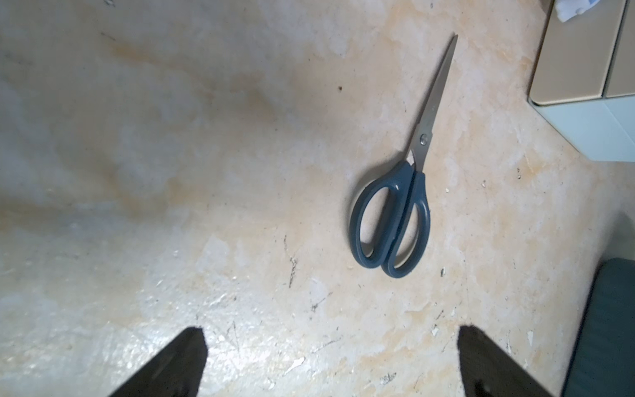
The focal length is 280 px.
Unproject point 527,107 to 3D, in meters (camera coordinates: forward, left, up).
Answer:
(0.241, -0.197, 0.079)

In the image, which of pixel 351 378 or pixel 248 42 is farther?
pixel 351 378

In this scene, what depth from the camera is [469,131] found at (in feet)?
0.695

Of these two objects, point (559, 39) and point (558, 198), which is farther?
point (558, 198)

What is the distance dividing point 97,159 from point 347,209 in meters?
0.123

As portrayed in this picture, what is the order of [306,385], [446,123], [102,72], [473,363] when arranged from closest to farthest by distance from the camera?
[473,363], [102,72], [306,385], [446,123]

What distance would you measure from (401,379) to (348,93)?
0.652ft

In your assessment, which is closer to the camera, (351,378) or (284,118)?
(284,118)

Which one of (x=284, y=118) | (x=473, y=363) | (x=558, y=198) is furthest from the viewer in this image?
(x=558, y=198)

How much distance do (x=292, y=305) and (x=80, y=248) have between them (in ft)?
0.332

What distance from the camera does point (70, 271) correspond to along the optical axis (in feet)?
0.407

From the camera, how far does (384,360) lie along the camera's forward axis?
0.674 feet

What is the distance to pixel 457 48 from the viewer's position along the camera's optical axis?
195mm

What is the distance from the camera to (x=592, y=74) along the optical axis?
0.193 m

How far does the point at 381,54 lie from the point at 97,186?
0.160 m

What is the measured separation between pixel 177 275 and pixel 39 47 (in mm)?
99

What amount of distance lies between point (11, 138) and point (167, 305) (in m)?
0.085

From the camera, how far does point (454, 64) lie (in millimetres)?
196

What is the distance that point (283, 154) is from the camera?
15.3cm

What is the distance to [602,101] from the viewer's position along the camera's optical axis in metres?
0.190

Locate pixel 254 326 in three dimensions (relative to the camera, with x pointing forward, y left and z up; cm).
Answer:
(16.1, 3.3, -6.4)

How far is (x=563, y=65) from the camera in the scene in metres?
0.212

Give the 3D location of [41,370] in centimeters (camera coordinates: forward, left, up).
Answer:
(12.5, 11.0, -6.4)
